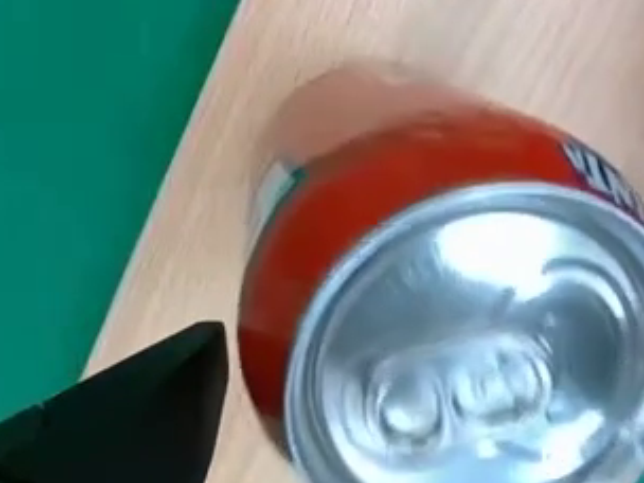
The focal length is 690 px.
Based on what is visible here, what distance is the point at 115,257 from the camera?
24.6cm

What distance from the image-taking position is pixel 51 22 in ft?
0.72

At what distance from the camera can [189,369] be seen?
0.09m

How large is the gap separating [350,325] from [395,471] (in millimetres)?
19

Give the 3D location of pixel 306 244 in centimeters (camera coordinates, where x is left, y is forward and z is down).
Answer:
(0.2, 8.1, 0.0)

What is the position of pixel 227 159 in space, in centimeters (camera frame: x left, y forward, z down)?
(2.5, 19.3, -2.2)

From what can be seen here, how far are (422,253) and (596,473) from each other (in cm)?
3.6

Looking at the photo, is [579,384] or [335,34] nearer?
[579,384]

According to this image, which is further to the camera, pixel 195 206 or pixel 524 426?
pixel 195 206

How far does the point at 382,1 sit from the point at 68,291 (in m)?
0.15

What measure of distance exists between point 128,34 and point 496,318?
0.601ft

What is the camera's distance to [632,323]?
0.08 m

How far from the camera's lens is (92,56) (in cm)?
22.5

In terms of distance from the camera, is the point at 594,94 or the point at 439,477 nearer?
the point at 439,477

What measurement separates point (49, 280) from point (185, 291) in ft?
0.23

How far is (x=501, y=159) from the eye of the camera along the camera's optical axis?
7.7cm

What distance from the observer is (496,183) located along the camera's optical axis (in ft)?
0.24

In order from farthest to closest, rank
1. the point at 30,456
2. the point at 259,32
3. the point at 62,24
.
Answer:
1. the point at 62,24
2. the point at 259,32
3. the point at 30,456

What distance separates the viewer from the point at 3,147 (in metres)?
0.23

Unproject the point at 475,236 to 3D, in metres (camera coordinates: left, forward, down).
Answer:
(-0.017, 0.075, -0.001)

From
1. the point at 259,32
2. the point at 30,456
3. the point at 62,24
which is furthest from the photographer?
the point at 62,24

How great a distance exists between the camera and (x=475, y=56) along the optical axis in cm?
19.1
